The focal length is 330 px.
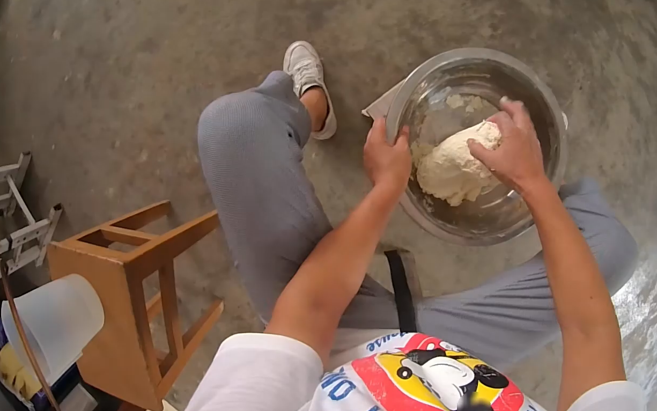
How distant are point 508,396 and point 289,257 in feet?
0.944

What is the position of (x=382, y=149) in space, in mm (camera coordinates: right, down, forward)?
(78, -83, 476)

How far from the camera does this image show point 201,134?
0.355 meters

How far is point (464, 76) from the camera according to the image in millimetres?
522

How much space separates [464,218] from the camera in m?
0.574

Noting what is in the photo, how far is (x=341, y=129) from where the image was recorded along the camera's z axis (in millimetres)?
787

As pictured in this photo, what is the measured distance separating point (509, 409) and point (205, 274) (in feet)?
2.849

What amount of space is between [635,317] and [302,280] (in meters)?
1.410

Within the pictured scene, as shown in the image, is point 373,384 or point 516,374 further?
point 516,374

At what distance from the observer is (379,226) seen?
0.433 m

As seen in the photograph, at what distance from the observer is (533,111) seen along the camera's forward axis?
503 mm

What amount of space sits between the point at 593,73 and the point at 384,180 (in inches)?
31.74

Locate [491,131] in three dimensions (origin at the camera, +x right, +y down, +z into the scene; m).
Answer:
(0.231, -0.109, 0.421)

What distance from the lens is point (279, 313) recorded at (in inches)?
13.00

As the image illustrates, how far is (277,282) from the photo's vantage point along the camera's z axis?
418 mm

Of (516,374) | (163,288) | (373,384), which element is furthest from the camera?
(516,374)

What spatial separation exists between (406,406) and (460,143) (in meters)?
0.395

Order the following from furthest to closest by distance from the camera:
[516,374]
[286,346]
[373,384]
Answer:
[516,374] → [286,346] → [373,384]

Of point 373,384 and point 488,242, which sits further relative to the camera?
point 488,242

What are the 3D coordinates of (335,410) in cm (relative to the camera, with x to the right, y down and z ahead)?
(0.1, 14.6, 20.3)

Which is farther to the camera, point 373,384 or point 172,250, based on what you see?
point 172,250

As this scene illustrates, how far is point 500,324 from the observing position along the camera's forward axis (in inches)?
16.15

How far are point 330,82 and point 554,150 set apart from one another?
0.530 metres
